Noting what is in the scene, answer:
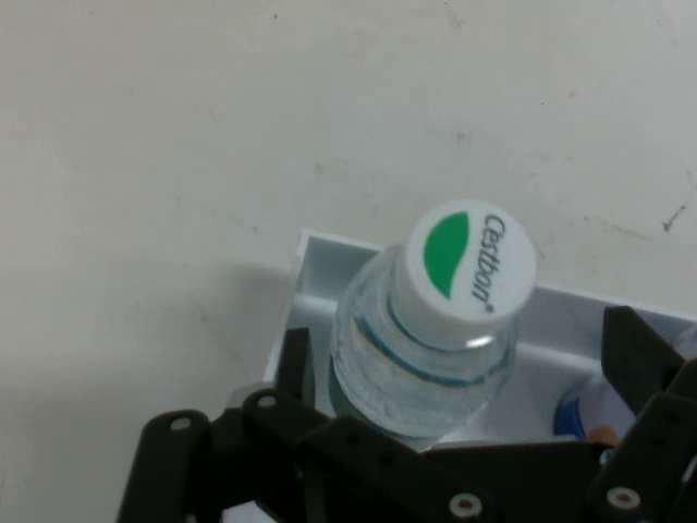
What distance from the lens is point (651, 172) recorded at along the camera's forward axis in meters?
0.401

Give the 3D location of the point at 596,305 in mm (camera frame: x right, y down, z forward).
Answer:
(107, 19, 287)

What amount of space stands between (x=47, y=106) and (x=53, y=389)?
0.558ft

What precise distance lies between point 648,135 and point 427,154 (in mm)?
140

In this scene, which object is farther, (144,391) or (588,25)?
(588,25)

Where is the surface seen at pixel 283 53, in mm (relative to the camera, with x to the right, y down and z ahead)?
(-41, -131, 419)

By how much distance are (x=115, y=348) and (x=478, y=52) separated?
0.939 feet

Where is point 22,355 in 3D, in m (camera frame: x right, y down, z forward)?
(-0.164, 0.048, 0.334)

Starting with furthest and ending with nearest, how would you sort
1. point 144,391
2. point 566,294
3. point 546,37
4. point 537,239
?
point 546,37, point 537,239, point 144,391, point 566,294

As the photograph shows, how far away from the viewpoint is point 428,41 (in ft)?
1.413

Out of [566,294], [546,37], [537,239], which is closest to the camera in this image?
[566,294]

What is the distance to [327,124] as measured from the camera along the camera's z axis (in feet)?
1.314

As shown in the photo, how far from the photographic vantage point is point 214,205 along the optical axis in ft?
1.227

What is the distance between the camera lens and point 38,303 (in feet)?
1.132

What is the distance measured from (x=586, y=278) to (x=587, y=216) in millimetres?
39

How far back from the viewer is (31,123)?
386 mm

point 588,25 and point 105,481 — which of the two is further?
point 588,25

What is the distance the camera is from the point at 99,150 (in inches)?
15.06

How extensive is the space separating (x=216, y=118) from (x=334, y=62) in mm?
84

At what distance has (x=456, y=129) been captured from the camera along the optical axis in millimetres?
405

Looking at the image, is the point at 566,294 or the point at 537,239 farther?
the point at 537,239

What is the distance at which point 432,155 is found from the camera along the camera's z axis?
0.397 meters
